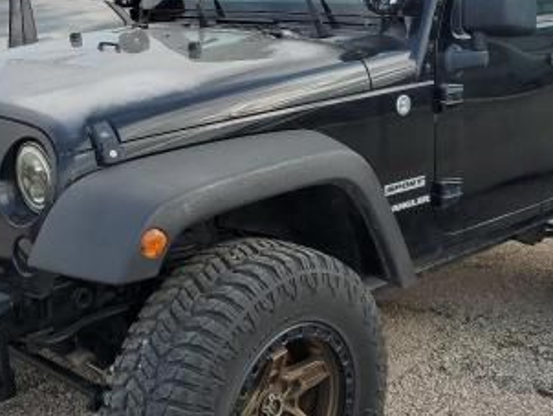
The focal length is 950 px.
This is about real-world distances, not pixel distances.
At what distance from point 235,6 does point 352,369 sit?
164cm

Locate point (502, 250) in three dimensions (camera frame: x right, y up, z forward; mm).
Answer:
(1282, -237, 5440)

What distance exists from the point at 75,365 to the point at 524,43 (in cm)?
201

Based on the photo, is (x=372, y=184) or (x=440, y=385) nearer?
(x=372, y=184)

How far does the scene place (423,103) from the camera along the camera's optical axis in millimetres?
3241

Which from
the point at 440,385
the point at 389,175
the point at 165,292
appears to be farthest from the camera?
the point at 440,385

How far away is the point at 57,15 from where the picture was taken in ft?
19.9

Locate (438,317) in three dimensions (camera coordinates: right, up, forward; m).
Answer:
(0.75, -0.51, 4.48)

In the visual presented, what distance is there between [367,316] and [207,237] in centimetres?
54

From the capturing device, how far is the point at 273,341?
2.56 m

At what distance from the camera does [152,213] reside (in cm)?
233

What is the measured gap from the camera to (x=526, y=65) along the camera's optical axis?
11.8 ft

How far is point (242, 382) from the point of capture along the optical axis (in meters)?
2.49

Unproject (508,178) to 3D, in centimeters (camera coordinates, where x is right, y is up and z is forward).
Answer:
(89, 11, 369)

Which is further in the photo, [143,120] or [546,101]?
[546,101]

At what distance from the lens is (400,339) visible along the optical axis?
13.9 feet

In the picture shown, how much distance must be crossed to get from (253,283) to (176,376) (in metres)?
0.32

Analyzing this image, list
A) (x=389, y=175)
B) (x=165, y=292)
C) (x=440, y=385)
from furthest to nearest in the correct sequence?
1. (x=440, y=385)
2. (x=389, y=175)
3. (x=165, y=292)

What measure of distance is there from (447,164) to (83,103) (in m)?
1.39

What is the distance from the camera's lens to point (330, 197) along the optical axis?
2.97 m

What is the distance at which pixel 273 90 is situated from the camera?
2862 millimetres

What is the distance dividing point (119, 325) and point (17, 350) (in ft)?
1.07

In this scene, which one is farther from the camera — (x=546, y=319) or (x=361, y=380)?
(x=546, y=319)
